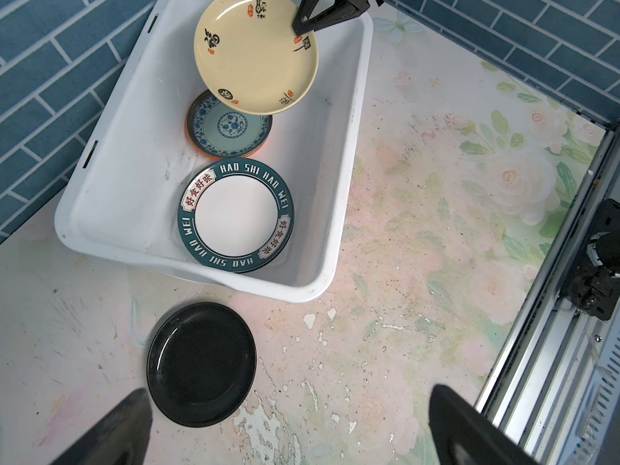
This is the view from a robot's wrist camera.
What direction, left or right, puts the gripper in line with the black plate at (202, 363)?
Left.
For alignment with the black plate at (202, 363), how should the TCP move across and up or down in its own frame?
Left 11.8cm, then down 24.2cm.
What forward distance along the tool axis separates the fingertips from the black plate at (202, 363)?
22.4cm.
